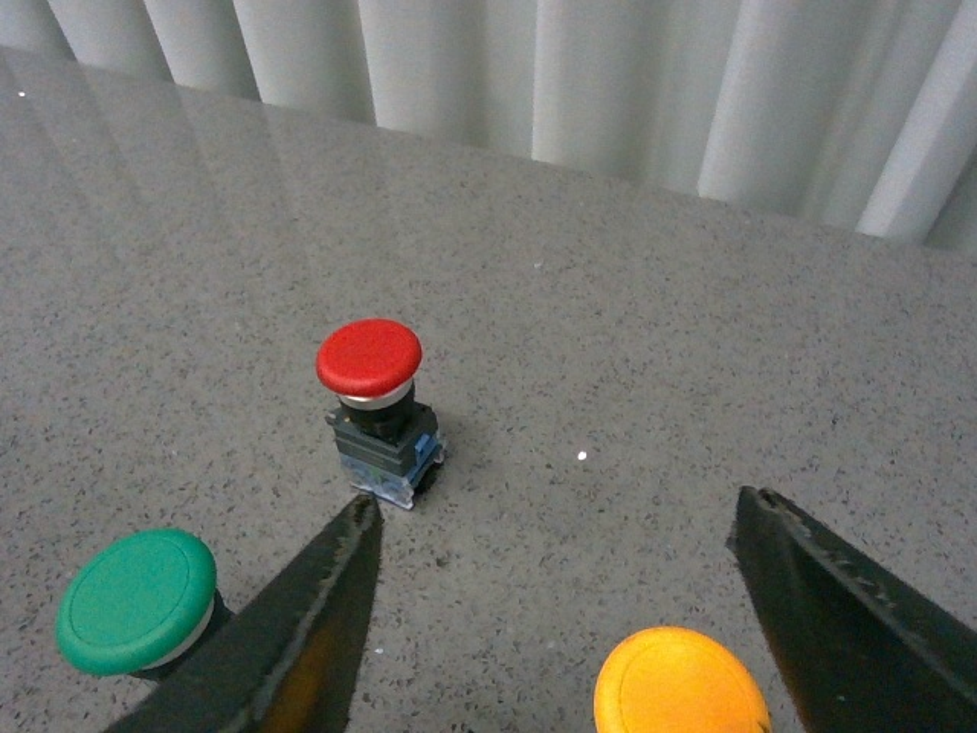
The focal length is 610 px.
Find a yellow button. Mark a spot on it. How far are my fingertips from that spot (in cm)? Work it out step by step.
Where the fingertips would meet: pixel (536, 510), depth ~ 10.0 cm
Yellow button: pixel (681, 687), depth ~ 14.0 cm
Ahead = object depth - fingertip depth = 14.0 - 10.0 = 4.0 cm
Right of the fingertips ~ 3.7 cm
Down from the fingertips ~ 5.1 cm
Distance = sqrt(ahead**2 + right**2 + down**2) = sqrt(4.0**2 + 3.7**2 + 5.1**2) = 7.5 cm
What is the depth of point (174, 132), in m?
0.545
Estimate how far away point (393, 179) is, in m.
0.482
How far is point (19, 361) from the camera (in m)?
0.340
